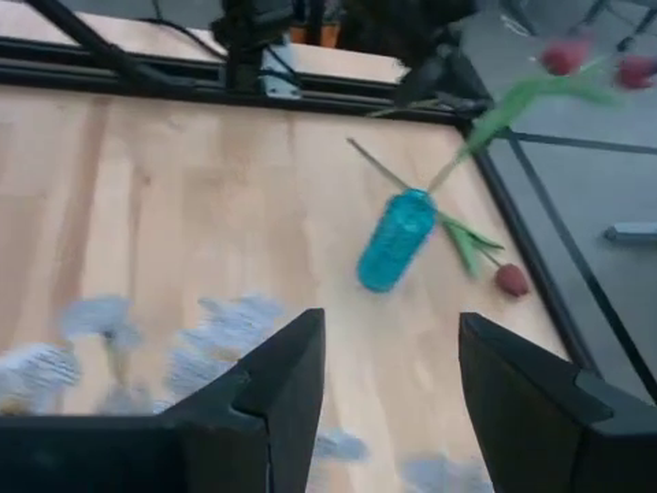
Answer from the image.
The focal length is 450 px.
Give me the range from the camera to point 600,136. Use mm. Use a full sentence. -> The camera is separated from point 600,136 by 2549 millimetres.
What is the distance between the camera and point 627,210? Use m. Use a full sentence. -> Measured from the camera, point 627,210 is 2.173 metres away.
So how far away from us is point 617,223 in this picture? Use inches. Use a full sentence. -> Point 617,223 appears at a camera distance of 78.9 inches.
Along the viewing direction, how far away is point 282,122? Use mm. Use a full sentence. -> From the viewpoint of this photo, point 282,122 is 660 millimetres away.
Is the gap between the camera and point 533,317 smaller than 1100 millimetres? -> yes
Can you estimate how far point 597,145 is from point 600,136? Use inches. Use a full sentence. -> Measured point to point, point 600,136 and point 597,145 are 5.0 inches apart.
